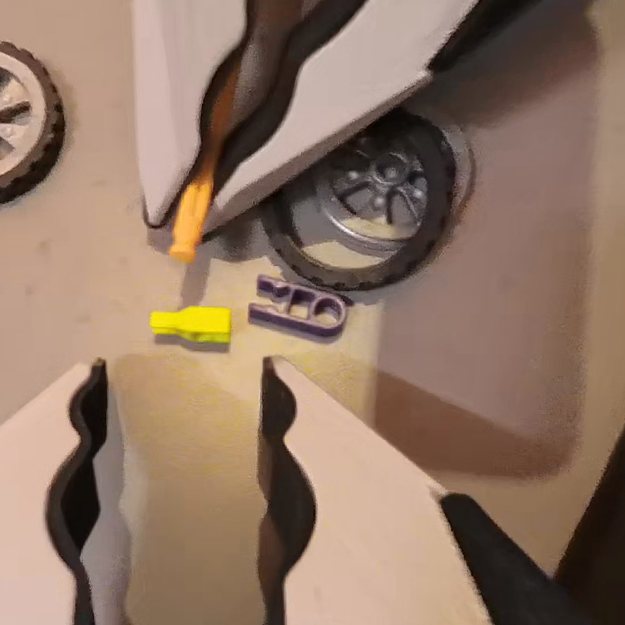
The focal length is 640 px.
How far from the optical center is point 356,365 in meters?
0.163

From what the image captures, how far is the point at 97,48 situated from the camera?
0.186m

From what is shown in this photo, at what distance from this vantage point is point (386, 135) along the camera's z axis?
0.178 meters

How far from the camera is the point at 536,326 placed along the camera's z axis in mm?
171

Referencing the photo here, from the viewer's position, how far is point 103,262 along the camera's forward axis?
166 mm
